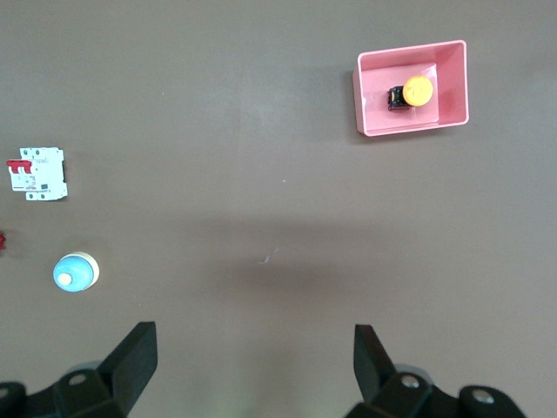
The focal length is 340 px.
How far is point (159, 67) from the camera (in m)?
0.51
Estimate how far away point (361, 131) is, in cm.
48.9
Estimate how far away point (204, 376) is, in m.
0.60
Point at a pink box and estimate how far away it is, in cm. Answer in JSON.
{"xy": [381, 70], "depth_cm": 50.9}
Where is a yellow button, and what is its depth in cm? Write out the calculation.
Location: (419, 87)
Endpoints: (403, 91), (432, 91)
Size in the image = 432 - 403 = 29 px
Physical size ~ 3.9 cm
Depth = focal length * physical size / size in the image = 340 * 3.9 / 29 = 45.7 cm
